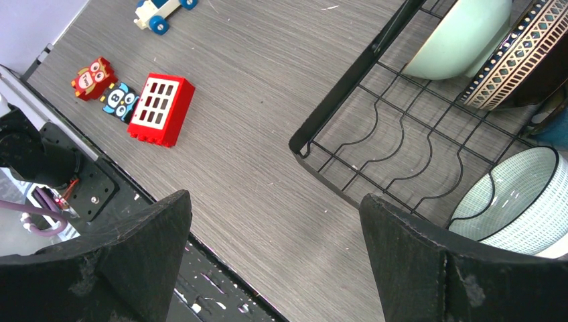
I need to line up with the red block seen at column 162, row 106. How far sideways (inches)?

About 6.4in to the left, I think.

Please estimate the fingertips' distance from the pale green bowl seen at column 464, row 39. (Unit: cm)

approx 24.2cm

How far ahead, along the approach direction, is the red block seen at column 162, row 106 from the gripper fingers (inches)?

9.6in.

